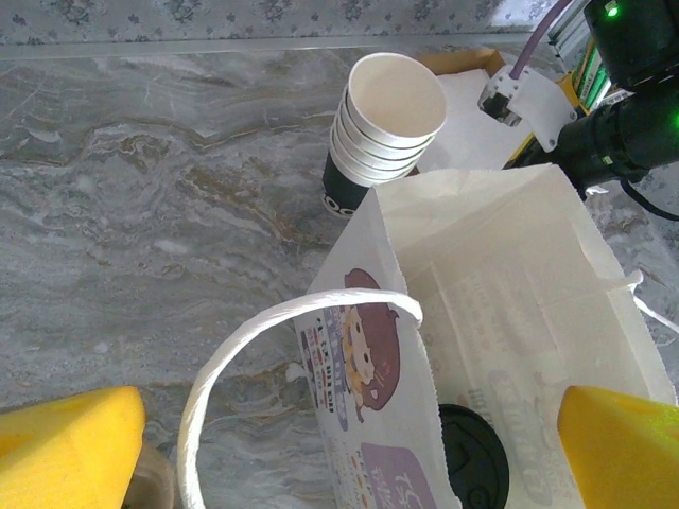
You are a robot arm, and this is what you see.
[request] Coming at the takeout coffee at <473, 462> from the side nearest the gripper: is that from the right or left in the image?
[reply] left
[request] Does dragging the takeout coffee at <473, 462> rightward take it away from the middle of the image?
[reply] yes
